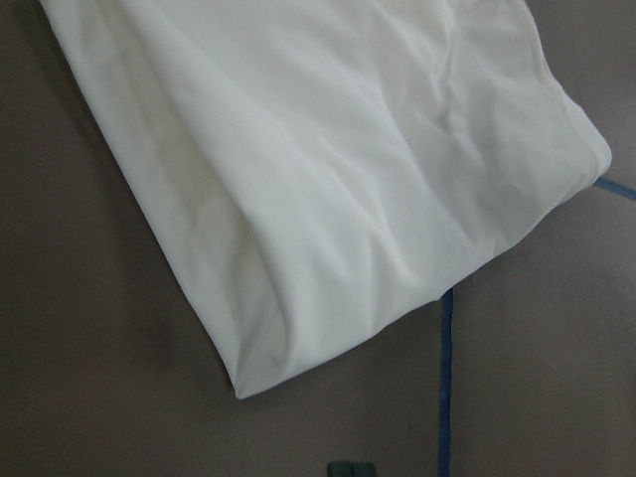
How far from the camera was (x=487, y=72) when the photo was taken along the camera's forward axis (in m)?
0.371

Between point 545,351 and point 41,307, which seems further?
point 545,351

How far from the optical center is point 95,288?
21.2cm

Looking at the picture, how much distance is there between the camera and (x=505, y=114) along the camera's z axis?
36.7 cm

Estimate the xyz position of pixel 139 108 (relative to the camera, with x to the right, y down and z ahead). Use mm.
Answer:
(-91, -67, 234)

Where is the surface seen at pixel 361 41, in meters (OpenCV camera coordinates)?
(0.029, -0.135, 0.313)

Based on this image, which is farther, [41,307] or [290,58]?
[290,58]

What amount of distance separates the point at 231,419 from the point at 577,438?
0.897 feet

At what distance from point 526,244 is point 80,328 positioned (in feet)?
1.009

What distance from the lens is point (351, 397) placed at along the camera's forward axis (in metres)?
0.265

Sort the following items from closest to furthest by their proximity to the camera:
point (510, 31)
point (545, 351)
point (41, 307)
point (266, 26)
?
point (41, 307), point (266, 26), point (545, 351), point (510, 31)

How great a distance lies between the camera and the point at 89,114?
225 mm

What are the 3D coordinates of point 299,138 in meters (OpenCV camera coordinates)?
(-0.011, -0.061, 0.273)

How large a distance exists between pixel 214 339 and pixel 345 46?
205 mm

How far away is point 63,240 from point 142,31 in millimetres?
115

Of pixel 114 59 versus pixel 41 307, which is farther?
pixel 114 59

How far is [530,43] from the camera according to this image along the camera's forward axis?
408 millimetres

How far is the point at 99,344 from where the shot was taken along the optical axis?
20.9 cm

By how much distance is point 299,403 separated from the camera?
0.249 m

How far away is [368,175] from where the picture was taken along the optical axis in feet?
0.956

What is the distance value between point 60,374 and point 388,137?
0.747 ft

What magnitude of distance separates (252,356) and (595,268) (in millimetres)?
314

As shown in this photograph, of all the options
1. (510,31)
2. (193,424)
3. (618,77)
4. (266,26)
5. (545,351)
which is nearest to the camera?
(193,424)
